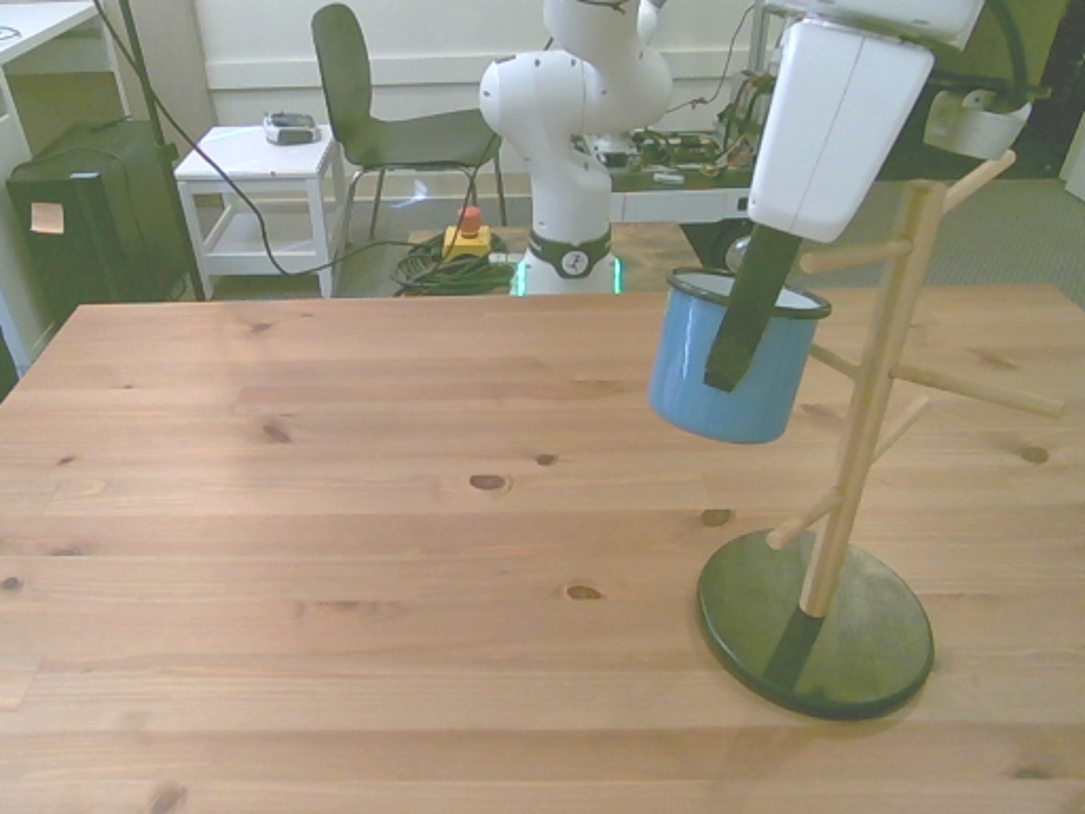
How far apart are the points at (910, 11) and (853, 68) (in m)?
0.03
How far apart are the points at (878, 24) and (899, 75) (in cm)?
2.3
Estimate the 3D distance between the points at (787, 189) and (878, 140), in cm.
3.3
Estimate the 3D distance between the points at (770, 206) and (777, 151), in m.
0.02
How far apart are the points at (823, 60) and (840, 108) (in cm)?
1.8
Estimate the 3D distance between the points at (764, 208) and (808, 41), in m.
0.06
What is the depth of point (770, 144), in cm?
30.8
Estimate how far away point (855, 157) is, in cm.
29.9
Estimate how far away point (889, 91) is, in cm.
29.2
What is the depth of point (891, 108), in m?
0.29
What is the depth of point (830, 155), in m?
0.30
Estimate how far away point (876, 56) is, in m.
0.29
